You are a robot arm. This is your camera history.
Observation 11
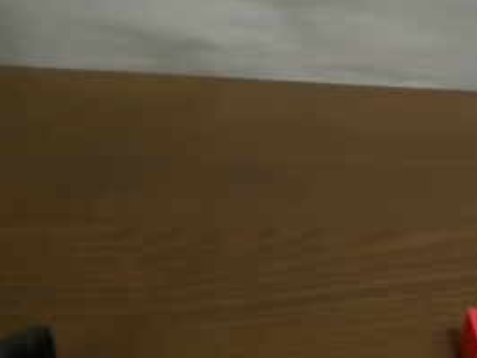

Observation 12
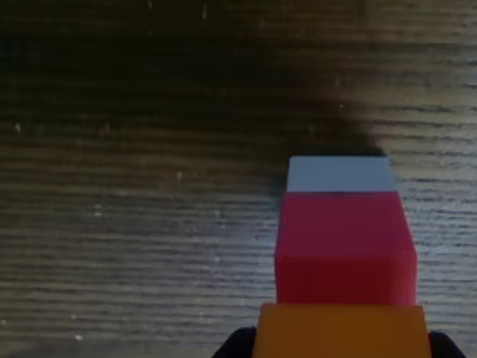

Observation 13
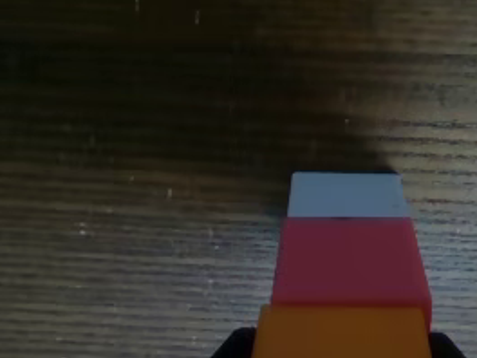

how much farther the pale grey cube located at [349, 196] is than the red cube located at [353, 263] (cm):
2.4
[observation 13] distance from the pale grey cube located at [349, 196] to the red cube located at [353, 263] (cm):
2.7
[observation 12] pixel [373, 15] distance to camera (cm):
13.6
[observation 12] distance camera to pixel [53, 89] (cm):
15.3
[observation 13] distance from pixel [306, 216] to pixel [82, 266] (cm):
6.6
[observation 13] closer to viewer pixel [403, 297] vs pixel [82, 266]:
pixel [403, 297]
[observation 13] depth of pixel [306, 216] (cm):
12.2
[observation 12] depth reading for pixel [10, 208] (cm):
16.7
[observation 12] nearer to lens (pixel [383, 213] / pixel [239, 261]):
pixel [383, 213]
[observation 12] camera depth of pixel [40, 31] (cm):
14.8
